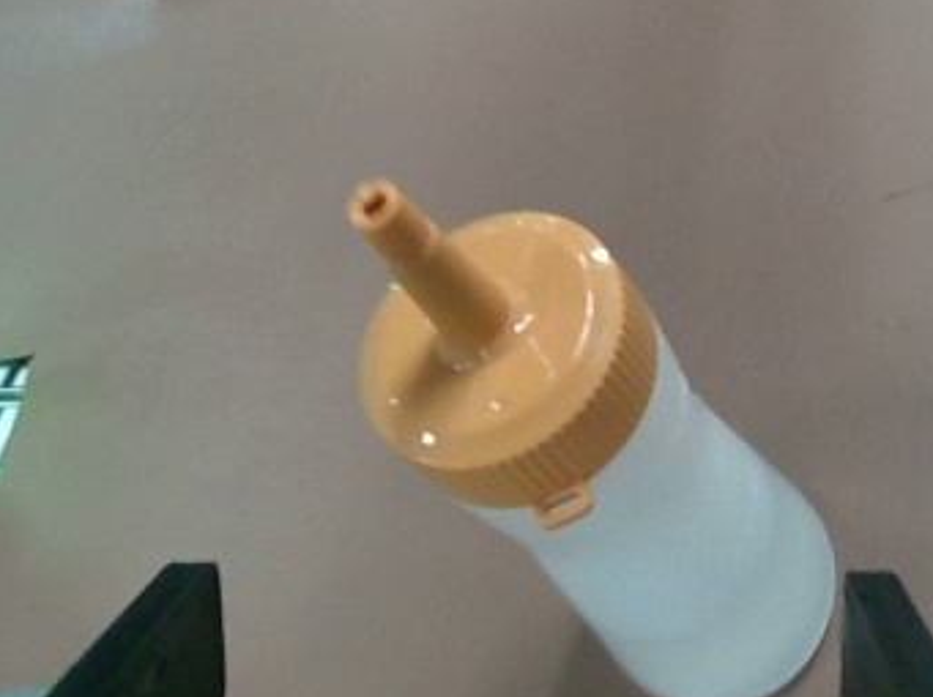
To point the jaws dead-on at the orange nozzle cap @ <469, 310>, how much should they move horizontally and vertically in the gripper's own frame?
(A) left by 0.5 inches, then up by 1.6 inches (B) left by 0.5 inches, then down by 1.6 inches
A
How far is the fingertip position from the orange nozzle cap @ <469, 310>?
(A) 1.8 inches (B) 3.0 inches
A
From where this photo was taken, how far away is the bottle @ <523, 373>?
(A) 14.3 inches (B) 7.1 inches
B
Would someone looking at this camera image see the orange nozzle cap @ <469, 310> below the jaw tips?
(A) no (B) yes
A
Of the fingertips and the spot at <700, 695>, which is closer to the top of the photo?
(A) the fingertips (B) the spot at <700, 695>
A
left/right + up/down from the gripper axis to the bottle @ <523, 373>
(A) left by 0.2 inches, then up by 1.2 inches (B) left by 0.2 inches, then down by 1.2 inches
A
